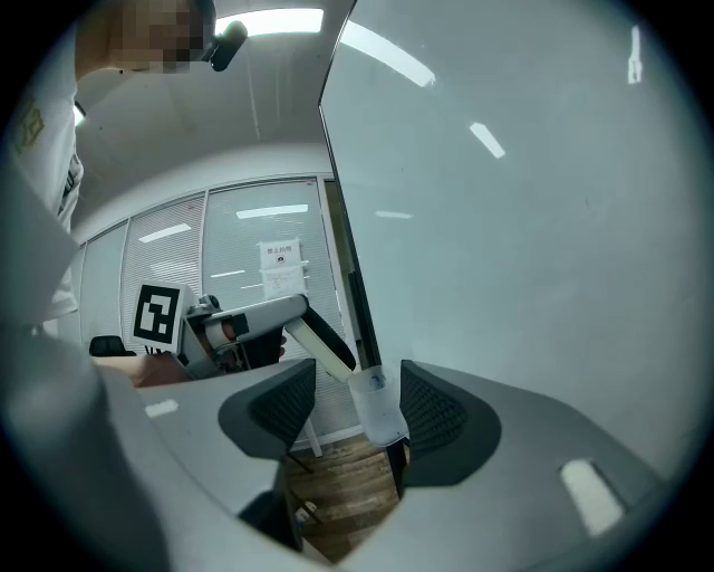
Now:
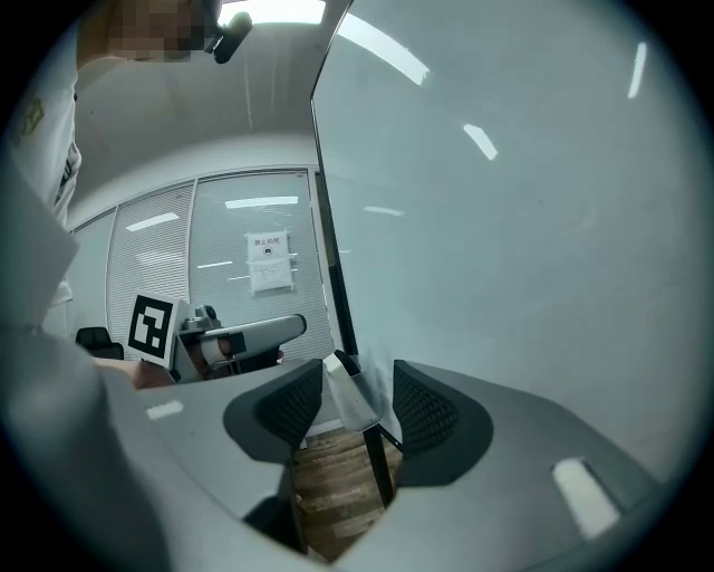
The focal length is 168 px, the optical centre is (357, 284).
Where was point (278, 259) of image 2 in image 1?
[290, 267]
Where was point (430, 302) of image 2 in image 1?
[465, 307]
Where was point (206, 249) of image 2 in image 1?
[219, 259]
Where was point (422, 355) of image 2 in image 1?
[455, 364]
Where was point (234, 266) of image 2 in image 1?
[247, 275]
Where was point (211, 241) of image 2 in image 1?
[224, 251]
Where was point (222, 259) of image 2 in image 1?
[235, 268]
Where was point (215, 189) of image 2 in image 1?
[226, 199]
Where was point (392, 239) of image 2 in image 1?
[419, 242]
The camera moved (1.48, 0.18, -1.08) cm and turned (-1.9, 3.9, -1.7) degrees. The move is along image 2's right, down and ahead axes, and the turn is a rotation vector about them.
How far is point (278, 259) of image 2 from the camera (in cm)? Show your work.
Same point in image 1: (290, 267)
Lens distortion: small
Without the rotation = (290, 267) rotated by (1.9, -3.9, 1.7) degrees = (277, 259)
Disparity in x = 277 - 278 = -1 px, too small to triangulate
Depth ~ 122.1 cm
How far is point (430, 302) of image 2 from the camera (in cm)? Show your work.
Same point in image 1: (465, 307)
Lens distortion: too large to triangulate
Depth ~ 13.8 cm
